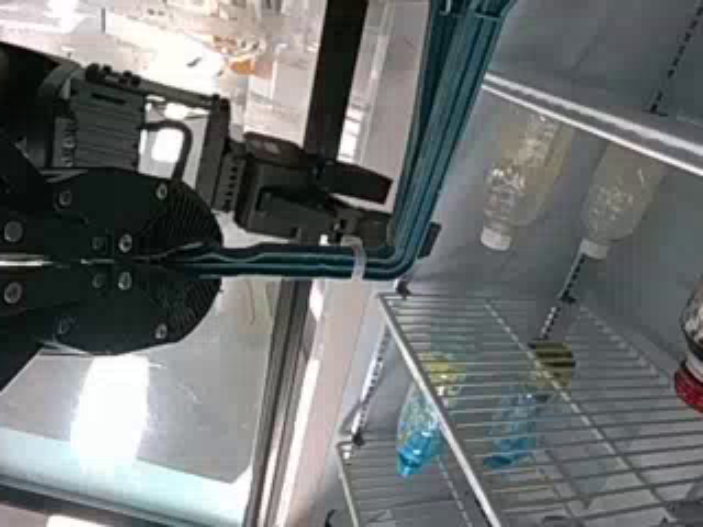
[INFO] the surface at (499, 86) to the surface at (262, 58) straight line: 11.8 inches.
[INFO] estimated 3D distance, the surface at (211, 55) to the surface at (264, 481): 25.0 inches.
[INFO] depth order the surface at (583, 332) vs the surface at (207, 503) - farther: The surface at (207, 503).
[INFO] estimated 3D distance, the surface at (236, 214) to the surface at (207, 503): 29.8 inches.
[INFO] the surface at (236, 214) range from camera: 13.9 inches.
